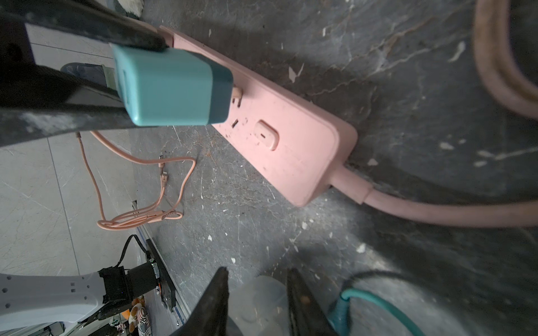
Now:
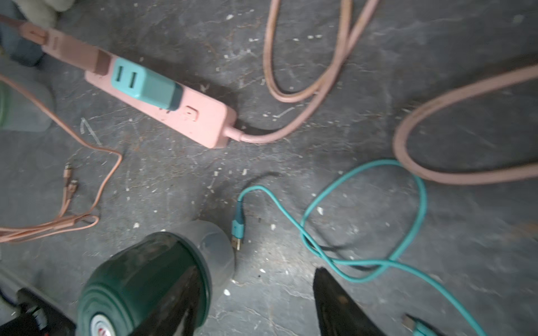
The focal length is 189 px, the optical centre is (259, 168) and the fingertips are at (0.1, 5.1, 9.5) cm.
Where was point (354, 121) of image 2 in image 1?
out of view
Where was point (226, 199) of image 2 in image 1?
[318, 273]
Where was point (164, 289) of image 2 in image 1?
out of view
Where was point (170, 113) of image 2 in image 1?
[236, 127]
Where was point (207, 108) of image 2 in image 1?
[296, 131]
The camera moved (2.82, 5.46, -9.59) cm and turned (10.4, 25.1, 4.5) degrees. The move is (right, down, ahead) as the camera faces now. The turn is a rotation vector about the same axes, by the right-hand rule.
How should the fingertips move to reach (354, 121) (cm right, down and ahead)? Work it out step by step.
In image 1: out of view, so can't triangulate
Depth ≈ 16.6 cm
Right of the camera ≈ 8.4 cm
Down from the camera ≈ -3.9 cm
Offset = (right, down, depth) - fingertips = (8.4, -3.9, 16.6) - (0.1, 5.1, 9.5) = (8.3, -9.0, 7.1) cm
Between the fingers? no
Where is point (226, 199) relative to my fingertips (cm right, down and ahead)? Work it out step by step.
In image 1: (318, 273)
Lens distortion: small
Without the rotation = (318, 273) rotated by (-10.4, -25.1, -4.5) degrees = (245, 314)
Disparity in y = 314 - 199 = 115 px
Pixels from centre = 314 - 168 = 146 px
Depth = (focal length × move down - pixels from centre × move ahead) / disparity = (189 × 5.46 - 146 × (-9.59)) / 115 = (1031.94 - (-1400.14)) / 115 = 2432.08 / 115 = 21.1 cm
Right of the camera ≈ -3.7 cm
Down from the camera ≈ 3.3 cm
Offset = (right, down, depth) - fingertips = (-3.7, 3.3, 21.1) - (0.1, 5.1, 9.5) = (-3.8, -1.8, 11.6) cm
Between the fingers? no
